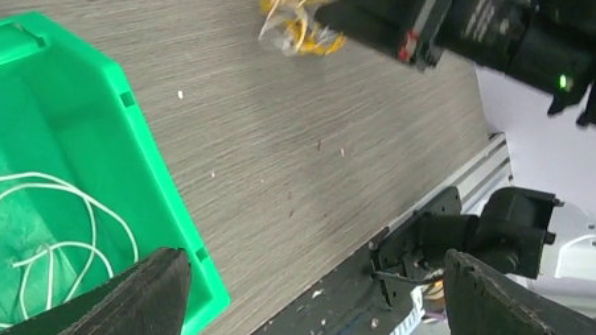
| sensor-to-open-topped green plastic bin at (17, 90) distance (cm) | 28 |
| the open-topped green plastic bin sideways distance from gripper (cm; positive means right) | -16 |
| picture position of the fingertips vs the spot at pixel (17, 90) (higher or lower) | lower |
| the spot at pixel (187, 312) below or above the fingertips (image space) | below |
